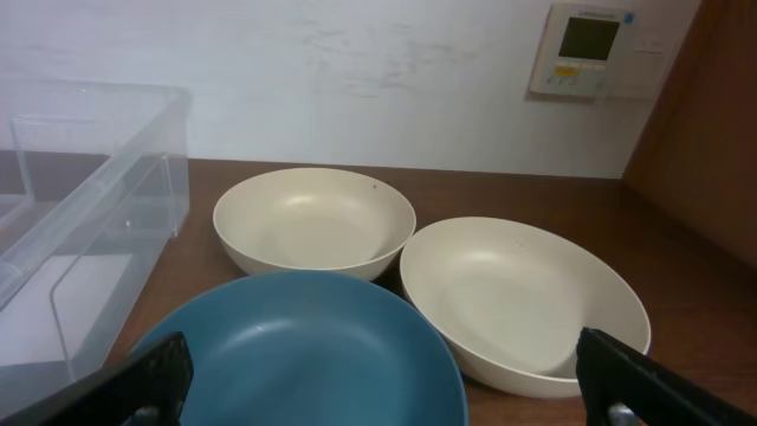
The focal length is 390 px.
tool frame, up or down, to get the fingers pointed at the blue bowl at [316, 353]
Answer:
down
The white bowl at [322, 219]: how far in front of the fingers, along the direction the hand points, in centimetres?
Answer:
34.6 centimetres
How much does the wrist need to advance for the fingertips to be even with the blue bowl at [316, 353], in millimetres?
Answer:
145 millimetres
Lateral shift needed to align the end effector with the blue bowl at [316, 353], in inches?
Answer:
1.8 inches to the left
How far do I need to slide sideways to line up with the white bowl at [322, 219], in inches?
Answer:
2.6 inches to the left
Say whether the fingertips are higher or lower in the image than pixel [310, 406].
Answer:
higher
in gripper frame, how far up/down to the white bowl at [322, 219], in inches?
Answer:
5.1 inches down
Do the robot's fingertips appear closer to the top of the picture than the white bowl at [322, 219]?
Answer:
no
